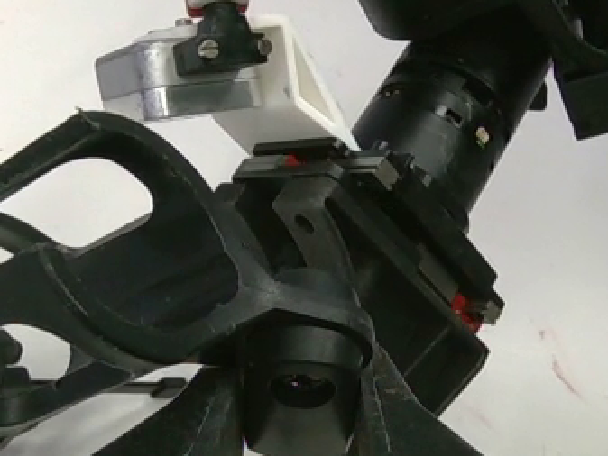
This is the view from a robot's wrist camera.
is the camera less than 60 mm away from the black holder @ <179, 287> no
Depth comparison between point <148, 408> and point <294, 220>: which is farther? point <148, 408>
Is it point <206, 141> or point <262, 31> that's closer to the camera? point <262, 31>
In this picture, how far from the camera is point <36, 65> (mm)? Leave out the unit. 543
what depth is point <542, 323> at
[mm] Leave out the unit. 511
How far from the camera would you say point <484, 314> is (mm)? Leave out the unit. 257
